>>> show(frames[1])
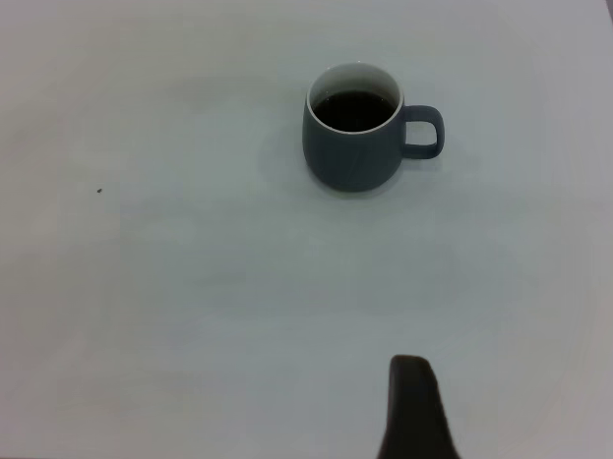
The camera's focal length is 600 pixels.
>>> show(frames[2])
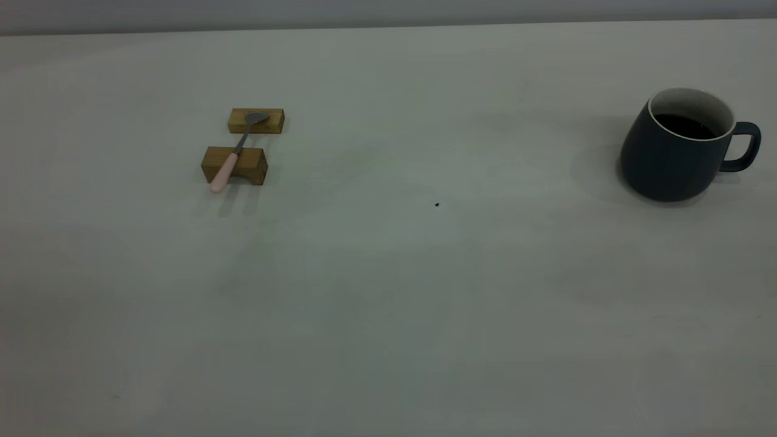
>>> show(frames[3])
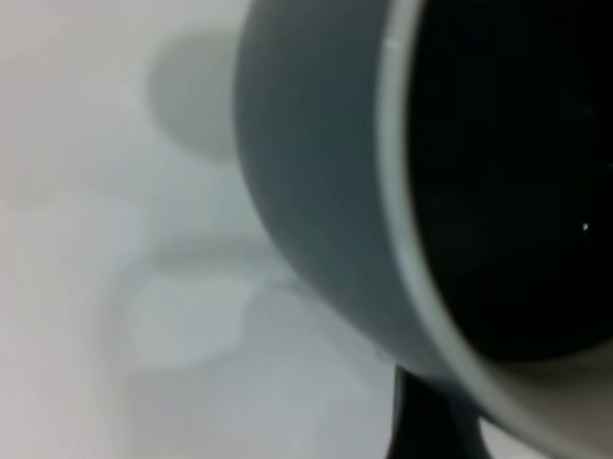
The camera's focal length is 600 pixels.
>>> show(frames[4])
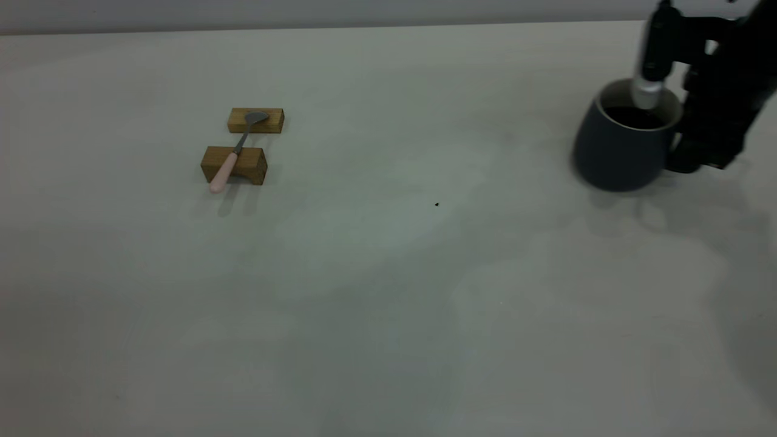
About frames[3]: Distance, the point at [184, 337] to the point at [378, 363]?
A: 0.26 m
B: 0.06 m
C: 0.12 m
B: 0.06 m

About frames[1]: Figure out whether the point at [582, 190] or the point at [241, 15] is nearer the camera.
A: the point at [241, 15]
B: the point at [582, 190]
B: the point at [582, 190]

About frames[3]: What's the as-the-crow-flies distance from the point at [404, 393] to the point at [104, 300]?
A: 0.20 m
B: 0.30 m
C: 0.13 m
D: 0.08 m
D: 0.08 m

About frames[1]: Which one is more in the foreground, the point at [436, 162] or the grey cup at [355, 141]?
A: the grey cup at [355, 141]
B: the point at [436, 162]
A: the grey cup at [355, 141]

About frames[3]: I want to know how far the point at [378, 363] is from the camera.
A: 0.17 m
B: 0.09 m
A: 0.17 m

